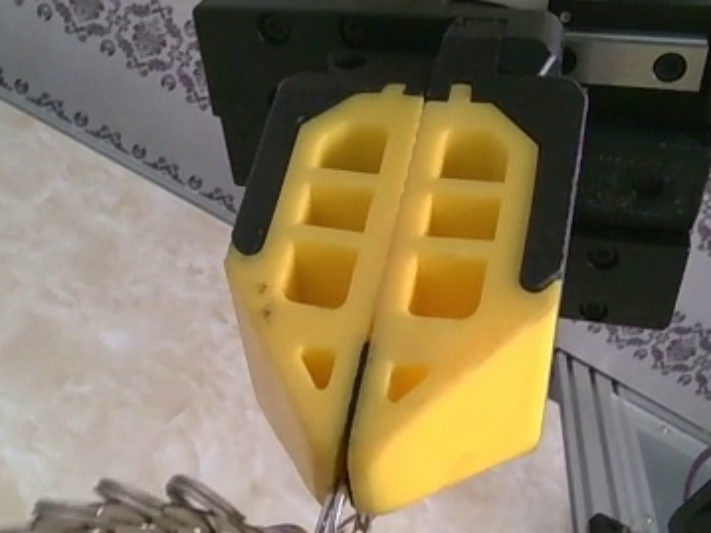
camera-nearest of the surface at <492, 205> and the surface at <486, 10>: the surface at <492, 205>
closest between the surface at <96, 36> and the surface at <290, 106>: the surface at <290, 106>
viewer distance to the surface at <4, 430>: 42.7 cm
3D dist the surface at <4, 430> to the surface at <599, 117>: 38.1 cm
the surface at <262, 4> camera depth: 15.2 cm
